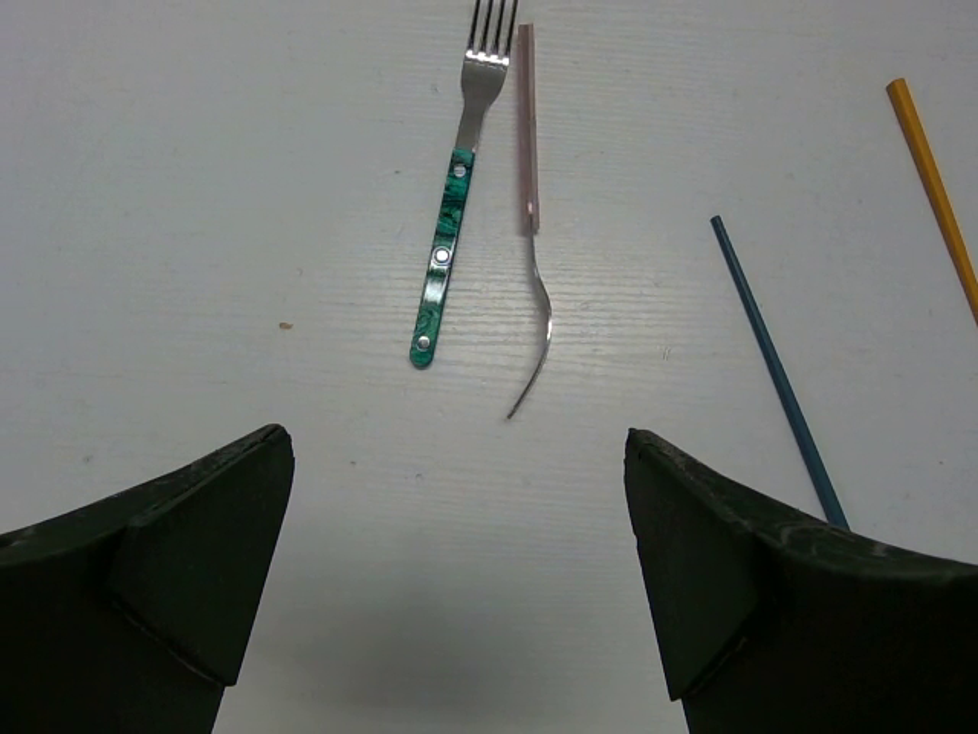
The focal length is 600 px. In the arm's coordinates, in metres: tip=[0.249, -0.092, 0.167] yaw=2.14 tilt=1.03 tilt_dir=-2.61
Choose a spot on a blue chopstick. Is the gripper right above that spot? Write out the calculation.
Blue chopstick: pixel (806, 444)
Spot straight below the gripper: (453, 450)
Offset right in the image ≈ 0.182 m
Offset up in the image ≈ 0.004 m
Image right, in the arm's axes = (cos(yaw), sin(yaw)) = (cos(2.14), sin(2.14)) = (-0.539, 0.842)
Image up, in the arm's axes = (-sin(yaw), cos(yaw)) = (-0.842, -0.539)
Move = offset right × image right + offset up × image up = 0.182 × (-0.539, 0.842) + 0.004 × (-0.842, -0.539) = (-0.101, 0.151) m
Target = tip + move = (0.249, -0.092) + (-0.101, 0.151) = (0.148, 0.059) m
Distance to move = √((-0.101)² + 0.151²) = 0.182 m
Lined up (within 0.02 m)? 0.182 ≥ 0.02, so no
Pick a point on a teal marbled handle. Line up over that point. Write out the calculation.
Teal marbled handle: pixel (460, 168)
Spot straight below the gripper: (453, 450)
Offset right in the image ≈ 0.003 m
Offset up in the image ≈ 0.145 m
Image right, in the arm's axes = (cos(yaw), sin(yaw)) = (cos(2.14), sin(2.14)) = (-0.539, 0.842)
Image up, in the arm's axes = (-sin(yaw), cos(yaw)) = (-0.842, -0.539)
Move = offset right × image right + offset up × image up = 0.003 × (-0.539, 0.842) + 0.145 × (-0.842, -0.539) = (-0.124, -0.076) m
Target = tip + move = (0.249, -0.092) + (-0.124, -0.076) = (0.125, -0.168) m
Distance to move = √((-0.124)² + (-0.076)²) = 0.145 m
Already lined up (within 0.02 m)? 0.145 ≥ 0.02, so no
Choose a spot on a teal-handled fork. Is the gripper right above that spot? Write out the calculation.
Teal-handled fork: pixel (486, 60)
Spot straight below the gripper: (453, 450)
Offset right in the image ≈ 0.017 m
Offset up in the image ≈ 0.212 m
Image right, in the arm's axes = (cos(yaw), sin(yaw)) = (cos(2.14), sin(2.14)) = (-0.539, 0.842)
Image up, in the arm's axes = (-sin(yaw), cos(yaw)) = (-0.842, -0.539)
Move = offset right × image right + offset up × image up = 0.017 × (-0.539, 0.842) + 0.212 × (-0.842, -0.539) = (-0.188, -0.100) m
Target = tip + move = (0.249, -0.092) + (-0.188, -0.100) = (0.061, -0.192) m
Distance to move = √((-0.188)² + (-0.100)²) = 0.213 m
Lined up (within 0.02 m)? 0.213 ≥ 0.02, so no
